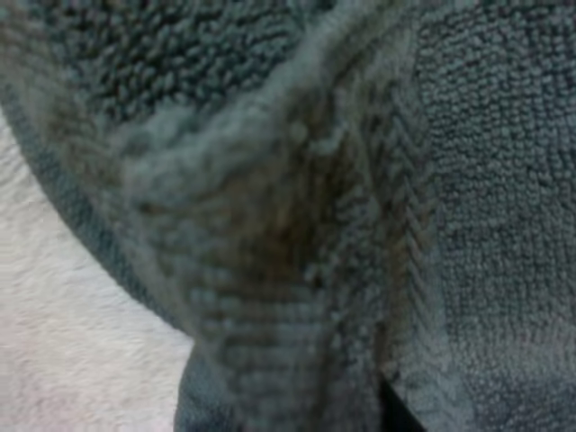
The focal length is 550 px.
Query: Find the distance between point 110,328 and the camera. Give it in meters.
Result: The camera is 0.164 meters from point 110,328.
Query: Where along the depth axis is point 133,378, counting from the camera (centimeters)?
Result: 17.6 centimeters or so.
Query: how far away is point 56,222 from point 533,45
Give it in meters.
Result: My estimate is 0.122 meters.
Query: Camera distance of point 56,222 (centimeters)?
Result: Roughly 14.6 centimeters from the viewpoint.
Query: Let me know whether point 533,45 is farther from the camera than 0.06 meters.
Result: yes
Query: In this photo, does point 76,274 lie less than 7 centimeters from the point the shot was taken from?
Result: no
